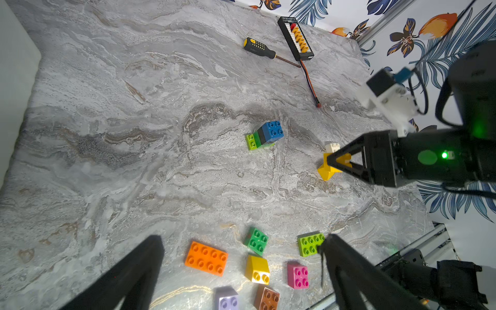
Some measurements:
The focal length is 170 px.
Suppose the lego located at [205, 258] and the lime-green brick located at [309, 242] swapped spots. In the image, which side of the lime-green brick located at [309, 242] would the lego located at [205, 258] then be on: left or right?
(A) right (B) left
A
Seen from the camera, in which direction would pushing the lego located at [205, 258] sideways never bring it nearer to the lime-green brick located at [309, 242]: left or right?
(A) right (B) left
B
